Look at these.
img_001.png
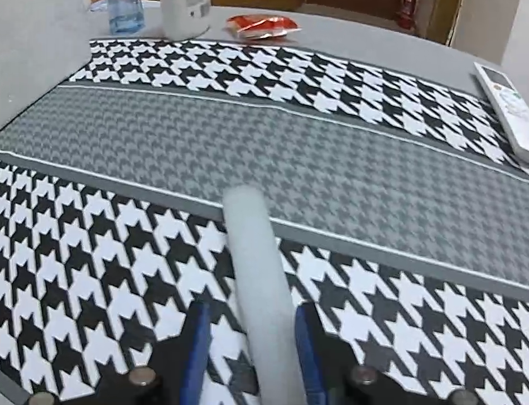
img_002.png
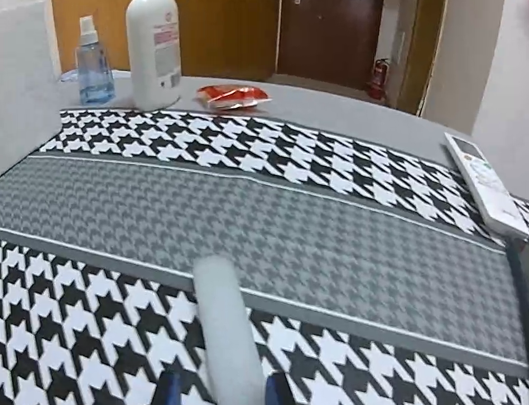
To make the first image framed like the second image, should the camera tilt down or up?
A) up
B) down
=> A
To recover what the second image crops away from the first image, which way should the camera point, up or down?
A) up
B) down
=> B
